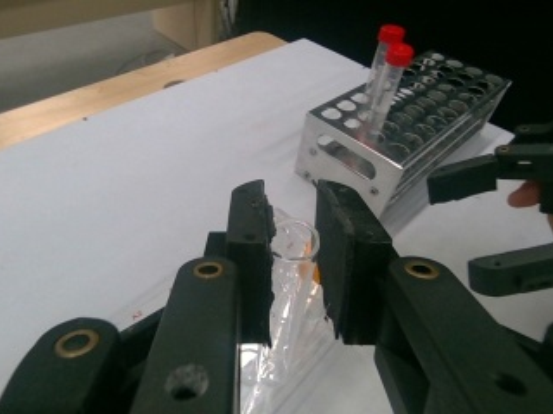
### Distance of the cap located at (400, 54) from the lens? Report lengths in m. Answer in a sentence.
Looking through the camera, the cap located at (400, 54) is about 0.314 m away.

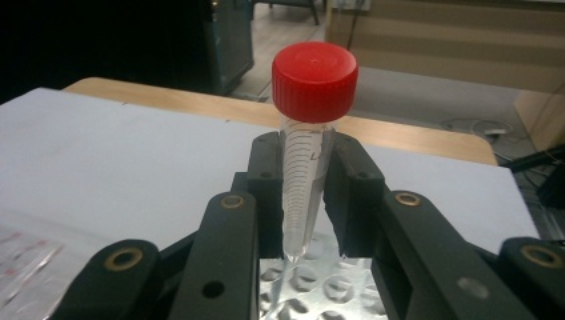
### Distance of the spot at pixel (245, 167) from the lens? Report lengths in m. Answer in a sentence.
Looking through the camera, the spot at pixel (245, 167) is about 0.379 m away.

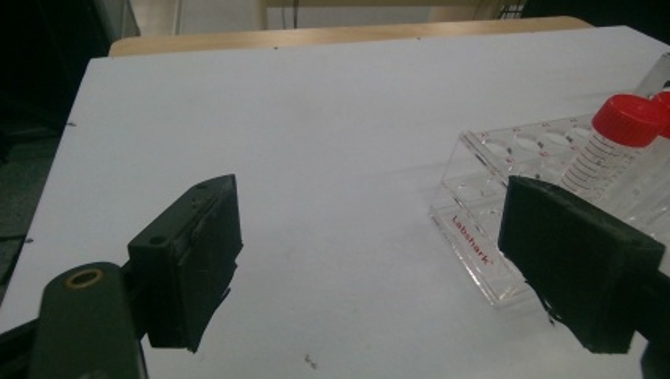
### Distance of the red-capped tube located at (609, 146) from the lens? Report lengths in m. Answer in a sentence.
Looking through the camera, the red-capped tube located at (609, 146) is about 0.132 m away.

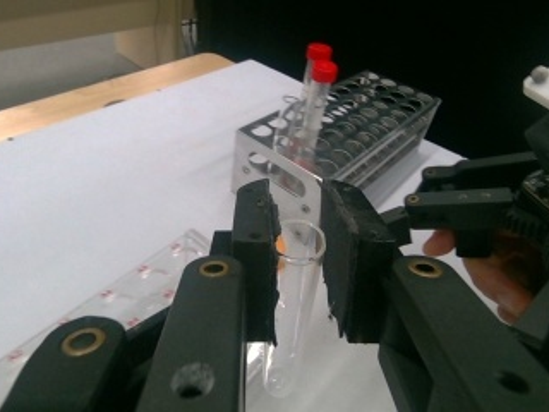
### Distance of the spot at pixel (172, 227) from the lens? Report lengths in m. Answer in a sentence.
Looking through the camera, the spot at pixel (172, 227) is about 0.335 m away.

